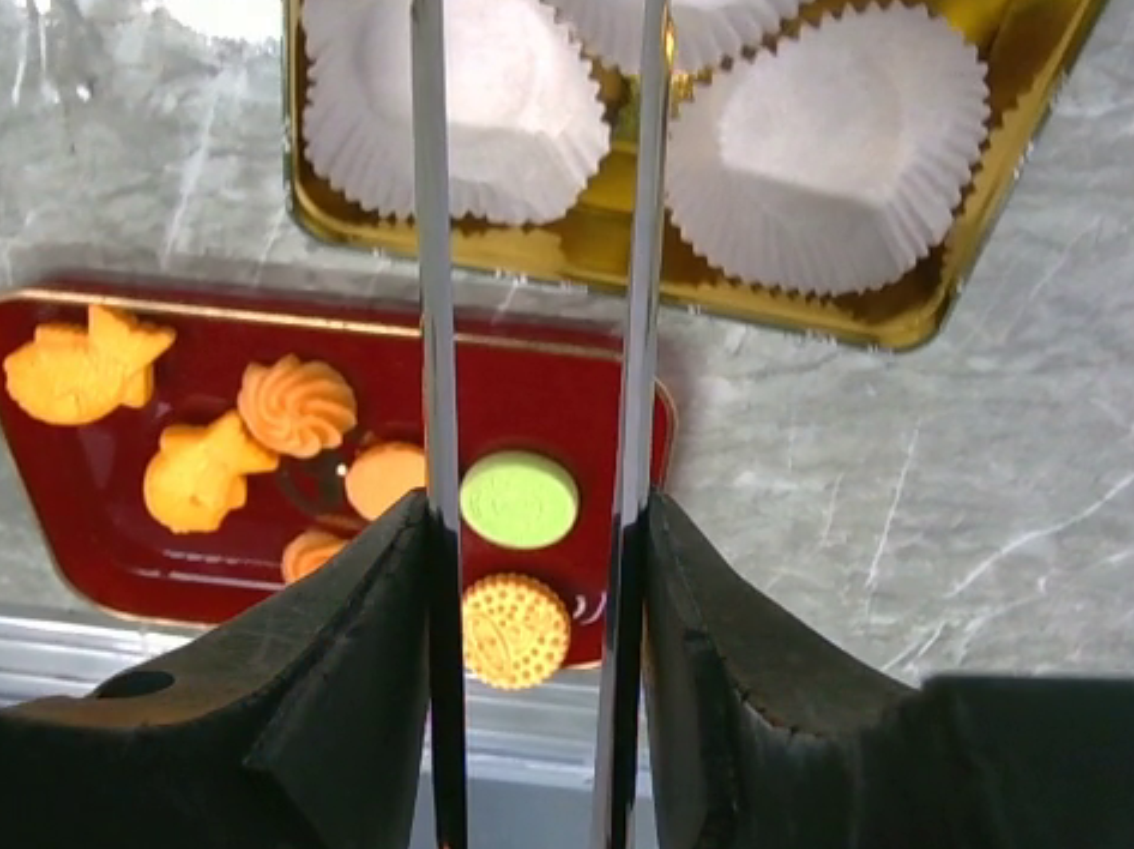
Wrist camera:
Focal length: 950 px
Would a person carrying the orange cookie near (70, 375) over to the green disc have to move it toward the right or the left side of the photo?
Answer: Right
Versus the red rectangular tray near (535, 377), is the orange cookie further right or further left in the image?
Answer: Left
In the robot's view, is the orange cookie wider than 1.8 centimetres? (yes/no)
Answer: Yes
